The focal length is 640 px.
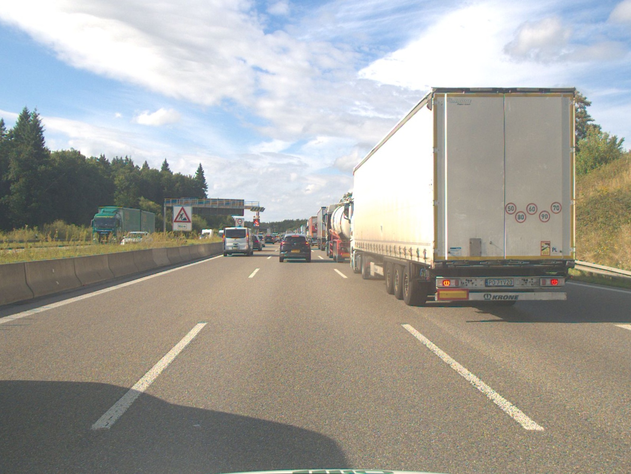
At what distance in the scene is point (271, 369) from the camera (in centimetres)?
739

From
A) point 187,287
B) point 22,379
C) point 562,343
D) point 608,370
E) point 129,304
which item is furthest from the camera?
point 187,287

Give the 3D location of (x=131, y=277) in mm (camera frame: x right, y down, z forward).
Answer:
(-6636, 1407, 22941)

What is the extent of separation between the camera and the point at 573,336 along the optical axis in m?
9.87

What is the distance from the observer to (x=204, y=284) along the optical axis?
63.8ft

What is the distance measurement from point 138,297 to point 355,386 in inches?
407

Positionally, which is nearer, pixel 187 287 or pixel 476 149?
pixel 476 149

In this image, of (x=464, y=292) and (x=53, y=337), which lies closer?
(x=53, y=337)

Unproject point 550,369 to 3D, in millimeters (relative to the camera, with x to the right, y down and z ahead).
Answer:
(2737, 1472, 7458)

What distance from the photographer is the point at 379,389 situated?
255 inches

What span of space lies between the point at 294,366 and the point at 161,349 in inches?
79.9

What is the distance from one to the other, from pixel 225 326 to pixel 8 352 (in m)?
3.50

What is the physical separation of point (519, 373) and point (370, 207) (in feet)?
43.8

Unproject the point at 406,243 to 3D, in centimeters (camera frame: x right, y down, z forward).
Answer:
(198, 14, 1388)

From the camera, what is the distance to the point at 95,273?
20.6m

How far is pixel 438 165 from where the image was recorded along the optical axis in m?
11.2

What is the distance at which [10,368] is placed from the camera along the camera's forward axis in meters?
7.26

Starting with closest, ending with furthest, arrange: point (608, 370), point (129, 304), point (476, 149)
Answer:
1. point (608, 370)
2. point (476, 149)
3. point (129, 304)

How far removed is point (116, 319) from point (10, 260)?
7067 millimetres

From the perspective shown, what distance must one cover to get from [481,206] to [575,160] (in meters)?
1.75

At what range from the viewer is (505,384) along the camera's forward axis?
667 cm

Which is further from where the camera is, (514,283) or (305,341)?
(514,283)

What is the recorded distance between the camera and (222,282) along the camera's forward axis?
20454mm
